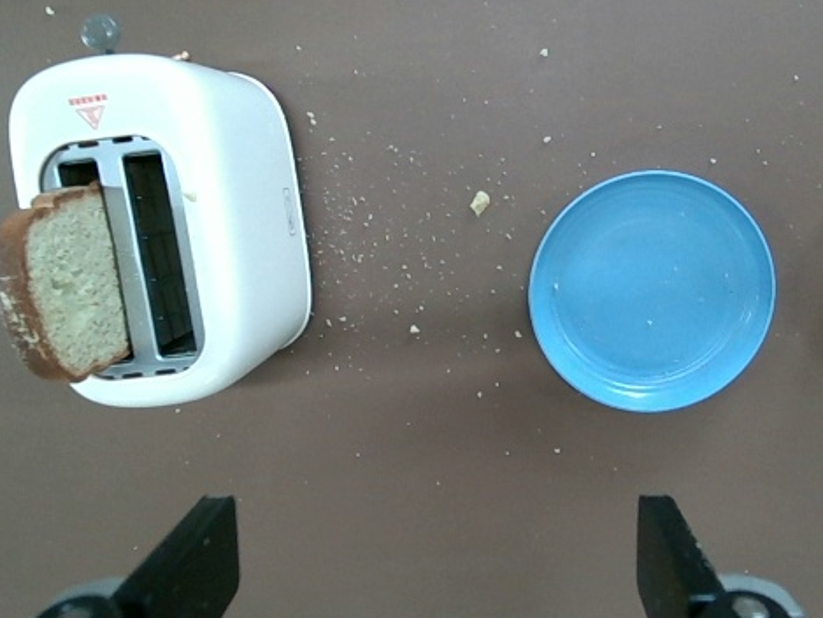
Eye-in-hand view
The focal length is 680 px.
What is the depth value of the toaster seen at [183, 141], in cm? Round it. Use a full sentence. The range from the camera to the toaster seen at [183, 141] is 41 cm.
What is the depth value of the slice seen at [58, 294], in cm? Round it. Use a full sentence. The range from the camera to the slice seen at [58, 294] is 37 cm.
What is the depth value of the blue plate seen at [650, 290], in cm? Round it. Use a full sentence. The range from the camera to the blue plate seen at [650, 290] is 56 cm.
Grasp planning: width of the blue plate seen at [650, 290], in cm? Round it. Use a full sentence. The span of the blue plate seen at [650, 290] from edge to edge is 20 cm.
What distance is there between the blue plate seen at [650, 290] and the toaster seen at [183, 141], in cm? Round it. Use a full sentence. The actual distance between the blue plate seen at [650, 290] and the toaster seen at [183, 141] is close to 37 cm.
